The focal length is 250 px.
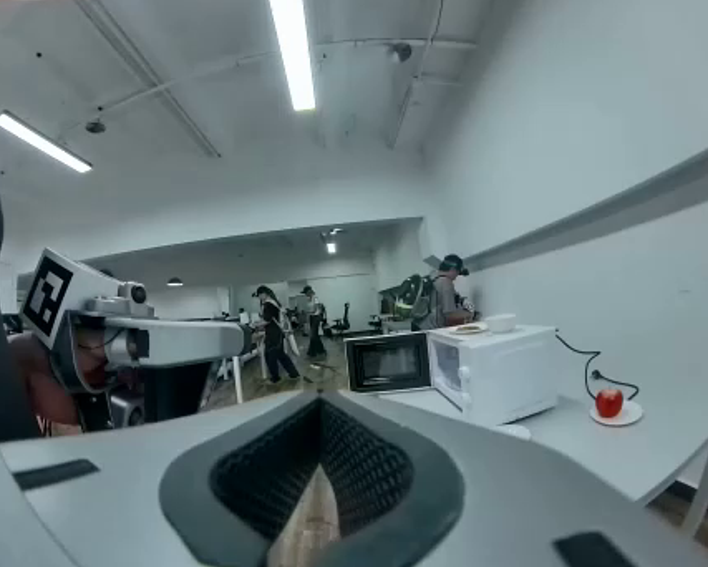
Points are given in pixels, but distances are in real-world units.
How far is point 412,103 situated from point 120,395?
313.3cm

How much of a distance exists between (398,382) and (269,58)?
278.8 centimetres

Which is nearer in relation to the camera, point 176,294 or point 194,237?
point 194,237

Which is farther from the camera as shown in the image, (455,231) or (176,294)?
(176,294)

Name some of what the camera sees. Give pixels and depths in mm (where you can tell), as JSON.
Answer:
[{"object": "microwave", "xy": [496, 365], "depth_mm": 635}, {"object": "red fruit", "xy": [607, 403]}]

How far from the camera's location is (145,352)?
143 mm

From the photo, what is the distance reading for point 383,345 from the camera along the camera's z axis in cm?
107.5

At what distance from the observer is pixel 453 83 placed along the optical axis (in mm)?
1925

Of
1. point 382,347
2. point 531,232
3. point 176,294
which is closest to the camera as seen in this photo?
point 382,347

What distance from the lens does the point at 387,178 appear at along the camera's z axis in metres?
3.21

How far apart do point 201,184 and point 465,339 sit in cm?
373.7

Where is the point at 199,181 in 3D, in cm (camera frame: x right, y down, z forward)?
(-219.2, -146.4, 302.5)

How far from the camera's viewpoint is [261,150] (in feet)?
10.16

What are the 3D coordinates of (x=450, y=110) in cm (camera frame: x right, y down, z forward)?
(105.4, -180.3, 225.7)

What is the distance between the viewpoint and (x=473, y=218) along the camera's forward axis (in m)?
2.38

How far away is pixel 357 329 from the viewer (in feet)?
16.96

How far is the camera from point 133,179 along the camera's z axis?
9.560ft

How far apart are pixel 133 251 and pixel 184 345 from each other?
167.76 inches
